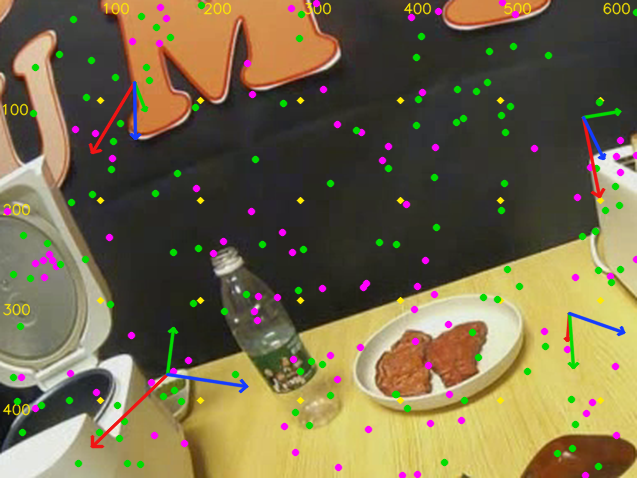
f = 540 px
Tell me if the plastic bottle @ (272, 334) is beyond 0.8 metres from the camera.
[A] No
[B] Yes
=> A
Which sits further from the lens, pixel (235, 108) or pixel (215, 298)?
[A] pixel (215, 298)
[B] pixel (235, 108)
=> A
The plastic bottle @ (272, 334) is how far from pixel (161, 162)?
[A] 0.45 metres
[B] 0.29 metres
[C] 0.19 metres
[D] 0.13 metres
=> A
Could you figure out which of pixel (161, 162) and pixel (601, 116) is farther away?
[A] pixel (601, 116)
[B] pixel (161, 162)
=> B
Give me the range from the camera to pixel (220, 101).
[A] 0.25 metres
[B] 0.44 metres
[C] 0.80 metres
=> C
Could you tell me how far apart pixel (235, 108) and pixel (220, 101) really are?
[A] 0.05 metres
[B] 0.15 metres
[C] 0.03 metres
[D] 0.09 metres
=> C
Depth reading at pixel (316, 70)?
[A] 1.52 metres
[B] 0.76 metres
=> B
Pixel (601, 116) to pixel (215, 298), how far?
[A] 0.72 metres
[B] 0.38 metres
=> A
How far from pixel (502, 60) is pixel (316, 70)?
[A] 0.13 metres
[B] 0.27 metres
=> B
